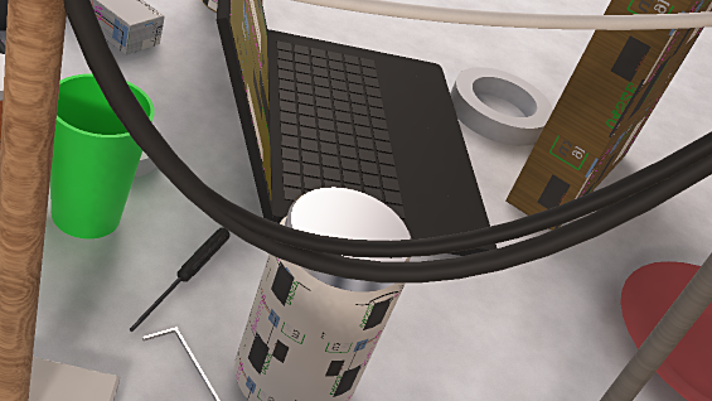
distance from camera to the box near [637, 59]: 754 millimetres
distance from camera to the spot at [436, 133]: 918 millimetres
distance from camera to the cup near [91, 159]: 620 millimetres
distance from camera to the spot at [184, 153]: 794 millimetres
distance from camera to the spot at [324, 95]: 909 millimetres
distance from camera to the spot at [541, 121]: 972 millimetres
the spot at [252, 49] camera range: 768 millimetres
